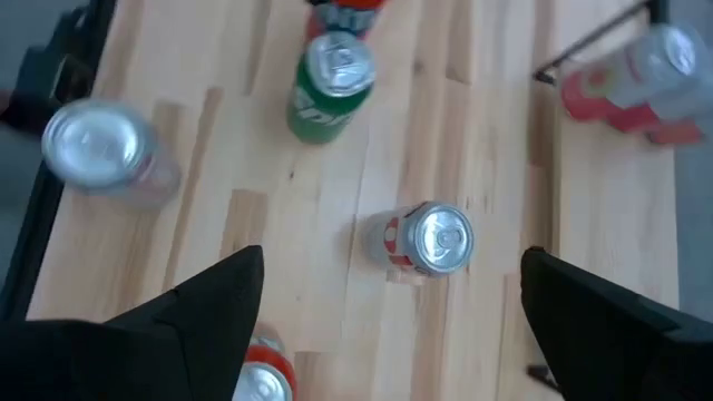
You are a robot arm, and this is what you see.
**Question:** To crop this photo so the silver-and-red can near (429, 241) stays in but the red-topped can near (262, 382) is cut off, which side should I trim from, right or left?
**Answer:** left

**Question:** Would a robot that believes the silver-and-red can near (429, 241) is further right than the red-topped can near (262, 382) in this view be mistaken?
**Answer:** no

